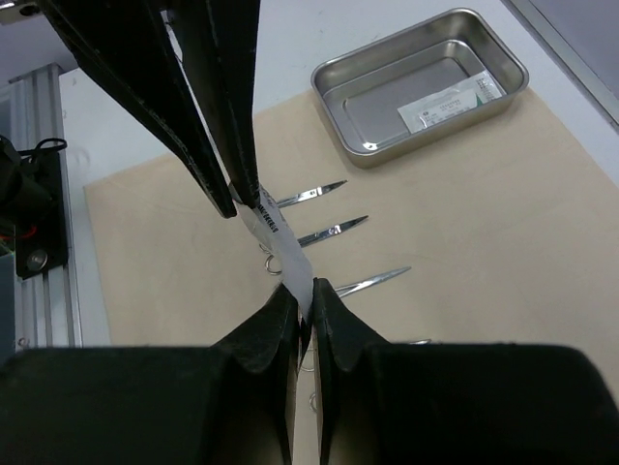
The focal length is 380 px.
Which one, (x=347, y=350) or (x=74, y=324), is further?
(x=74, y=324)

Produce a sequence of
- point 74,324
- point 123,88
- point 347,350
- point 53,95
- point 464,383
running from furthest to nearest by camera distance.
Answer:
point 53,95 → point 74,324 → point 123,88 → point 347,350 → point 464,383

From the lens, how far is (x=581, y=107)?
46.4 cm

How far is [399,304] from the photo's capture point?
1.353 ft

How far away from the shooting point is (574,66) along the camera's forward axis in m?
0.489

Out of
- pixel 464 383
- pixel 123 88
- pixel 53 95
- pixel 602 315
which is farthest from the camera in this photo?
pixel 53 95

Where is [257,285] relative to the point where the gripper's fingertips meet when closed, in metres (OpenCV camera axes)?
(-0.055, 0.045, 0.298)

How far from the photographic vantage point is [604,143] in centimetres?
44.1

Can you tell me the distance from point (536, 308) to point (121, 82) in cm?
42.3

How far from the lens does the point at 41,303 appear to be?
1.611 ft

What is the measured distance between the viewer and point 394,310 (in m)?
0.411

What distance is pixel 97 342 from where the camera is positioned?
45.7 cm

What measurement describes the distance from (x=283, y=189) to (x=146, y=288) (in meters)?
0.211

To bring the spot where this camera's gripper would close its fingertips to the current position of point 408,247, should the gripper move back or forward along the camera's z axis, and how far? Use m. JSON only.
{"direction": "forward", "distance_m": 0.285}

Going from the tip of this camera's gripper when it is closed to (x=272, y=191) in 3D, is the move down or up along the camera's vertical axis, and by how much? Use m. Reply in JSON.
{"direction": "up", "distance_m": 0.070}

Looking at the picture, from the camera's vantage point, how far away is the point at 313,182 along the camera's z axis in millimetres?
486

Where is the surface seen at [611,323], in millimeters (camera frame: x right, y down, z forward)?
(300, 91, 371)

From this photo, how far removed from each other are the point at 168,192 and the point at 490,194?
40.9 centimetres

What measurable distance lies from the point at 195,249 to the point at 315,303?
38.7cm

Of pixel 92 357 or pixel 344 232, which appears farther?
pixel 344 232

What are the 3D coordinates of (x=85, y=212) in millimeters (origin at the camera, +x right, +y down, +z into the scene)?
(-312, -26, 532)

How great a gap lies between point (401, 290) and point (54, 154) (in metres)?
0.540

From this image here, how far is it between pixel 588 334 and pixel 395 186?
250mm

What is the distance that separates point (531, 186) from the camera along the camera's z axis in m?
0.436

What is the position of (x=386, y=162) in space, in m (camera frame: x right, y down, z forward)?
(0.099, -0.086, 0.477)

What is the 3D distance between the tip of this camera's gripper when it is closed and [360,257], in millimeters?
297

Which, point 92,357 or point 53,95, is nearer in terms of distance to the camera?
point 92,357
